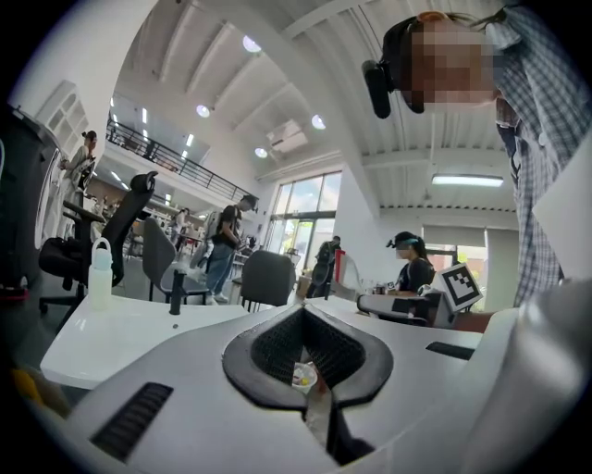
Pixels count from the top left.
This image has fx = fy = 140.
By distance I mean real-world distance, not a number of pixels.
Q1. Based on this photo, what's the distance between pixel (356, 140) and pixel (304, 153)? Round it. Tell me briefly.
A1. ~4.2m

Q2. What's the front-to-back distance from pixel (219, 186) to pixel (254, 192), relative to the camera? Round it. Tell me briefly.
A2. by 1.3m

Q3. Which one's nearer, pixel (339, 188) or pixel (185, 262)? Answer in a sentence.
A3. Pixel (185, 262) is the nearer one.

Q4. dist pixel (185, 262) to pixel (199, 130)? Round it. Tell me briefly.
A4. Just about 5.0m.

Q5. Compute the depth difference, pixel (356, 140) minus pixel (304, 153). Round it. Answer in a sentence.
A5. I'd say -3.6m.

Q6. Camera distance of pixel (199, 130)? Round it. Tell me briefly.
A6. About 4.1m from the camera.

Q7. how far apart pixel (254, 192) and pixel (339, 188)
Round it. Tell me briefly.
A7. Looks like 4.2m.

